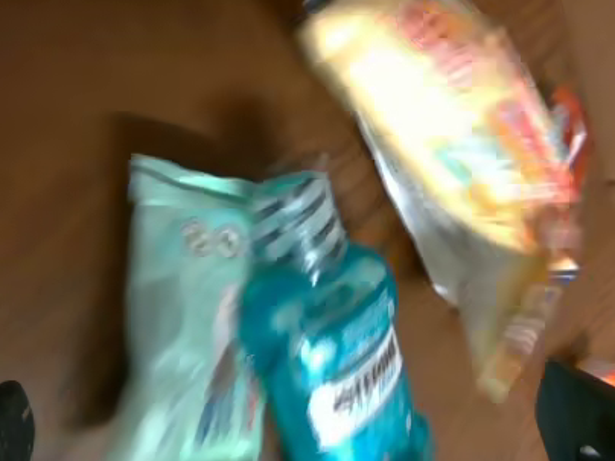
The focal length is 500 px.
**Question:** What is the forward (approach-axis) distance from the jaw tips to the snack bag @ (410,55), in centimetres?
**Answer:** Around 10.8 cm forward.

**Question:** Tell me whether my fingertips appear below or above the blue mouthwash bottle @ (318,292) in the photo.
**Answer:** The fingertips appear below the blue mouthwash bottle @ (318,292) in the photo.

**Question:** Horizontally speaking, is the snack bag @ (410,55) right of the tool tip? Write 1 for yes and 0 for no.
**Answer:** 1

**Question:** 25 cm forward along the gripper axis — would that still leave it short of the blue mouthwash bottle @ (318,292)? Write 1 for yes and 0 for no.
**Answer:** 0

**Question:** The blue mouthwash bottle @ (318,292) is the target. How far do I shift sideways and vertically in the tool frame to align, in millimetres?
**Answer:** Go 18 mm to the right and 34 mm down.

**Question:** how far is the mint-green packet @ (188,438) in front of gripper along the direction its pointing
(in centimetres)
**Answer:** 6.4 cm more.

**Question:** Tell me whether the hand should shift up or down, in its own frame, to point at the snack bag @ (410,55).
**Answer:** In the tool frame, pointing straight at the snack bag @ (410,55) requires the gripper to move up.

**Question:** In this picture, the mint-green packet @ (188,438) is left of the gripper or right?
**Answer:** Should be left.

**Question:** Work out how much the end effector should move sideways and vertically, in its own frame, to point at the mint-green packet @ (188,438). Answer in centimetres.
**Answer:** In the tool frame, pointing the fingers straight at the mint-green packet @ (188,438) calls for a shift of 3.2 cm to the left and 7.4 cm down.

